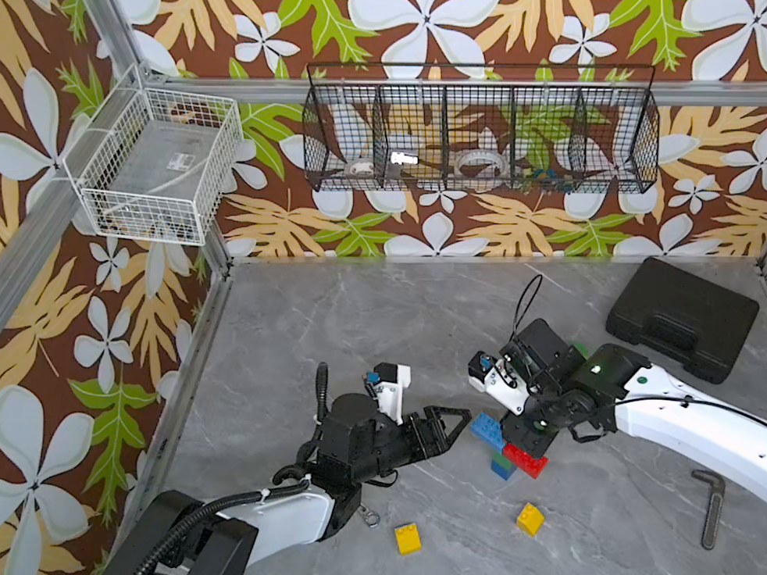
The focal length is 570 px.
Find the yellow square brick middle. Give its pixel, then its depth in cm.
(531, 519), 86.8 cm
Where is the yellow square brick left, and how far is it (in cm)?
(408, 537), 84.6 cm
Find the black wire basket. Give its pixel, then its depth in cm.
(592, 130), 99.0 cm
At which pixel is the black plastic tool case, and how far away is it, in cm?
(665, 303), 110.4 cm
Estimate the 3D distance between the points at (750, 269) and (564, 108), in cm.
58.6
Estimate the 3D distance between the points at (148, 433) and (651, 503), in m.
0.856
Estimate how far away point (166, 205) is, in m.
0.774
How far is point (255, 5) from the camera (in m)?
0.859
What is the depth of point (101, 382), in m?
0.859
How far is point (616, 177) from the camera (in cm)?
110.3
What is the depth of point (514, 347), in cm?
65.9
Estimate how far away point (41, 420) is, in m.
0.736
